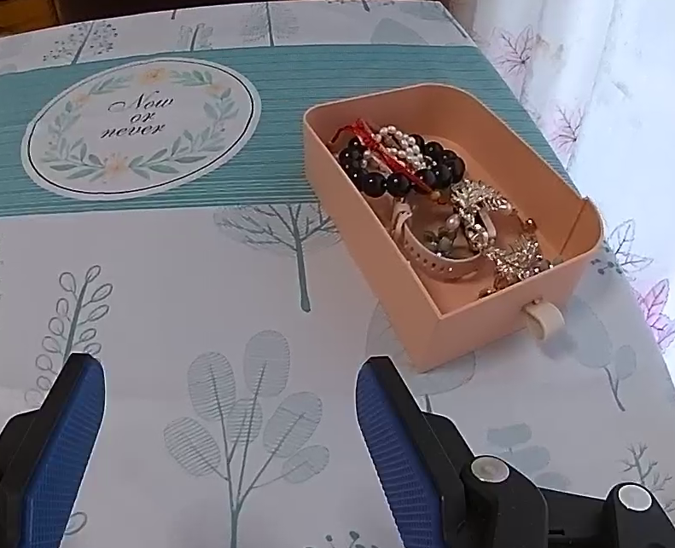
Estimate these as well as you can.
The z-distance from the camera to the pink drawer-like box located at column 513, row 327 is 27.9 cm.
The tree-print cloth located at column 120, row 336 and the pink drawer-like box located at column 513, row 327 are 21.6 cm apart.
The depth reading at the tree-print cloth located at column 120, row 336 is 27.0 cm.
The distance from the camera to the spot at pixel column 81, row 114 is 40.5 cm.
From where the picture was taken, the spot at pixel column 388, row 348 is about 27.9 cm away.
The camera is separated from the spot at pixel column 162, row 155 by 37.2 cm.
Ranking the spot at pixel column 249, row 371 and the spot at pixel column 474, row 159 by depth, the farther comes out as the spot at pixel column 474, row 159.
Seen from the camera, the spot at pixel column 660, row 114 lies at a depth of 38.2 cm.
